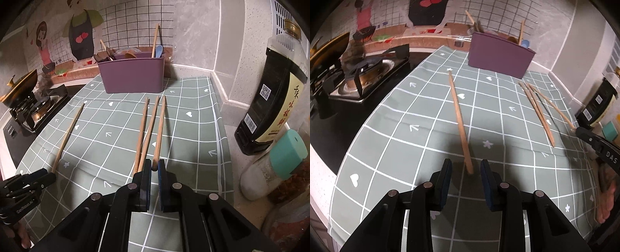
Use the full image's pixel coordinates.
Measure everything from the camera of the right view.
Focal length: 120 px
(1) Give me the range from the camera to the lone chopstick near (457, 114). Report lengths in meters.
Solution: I'd estimate 0.175 m.
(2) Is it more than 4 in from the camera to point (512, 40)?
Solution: yes
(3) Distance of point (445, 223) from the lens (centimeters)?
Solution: Somewhere near 8.9 cm.
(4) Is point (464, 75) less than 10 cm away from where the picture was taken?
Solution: no
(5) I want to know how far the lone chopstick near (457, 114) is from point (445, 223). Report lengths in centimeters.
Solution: approx 14.4 cm
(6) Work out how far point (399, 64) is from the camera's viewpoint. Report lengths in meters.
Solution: 0.237 m or so.
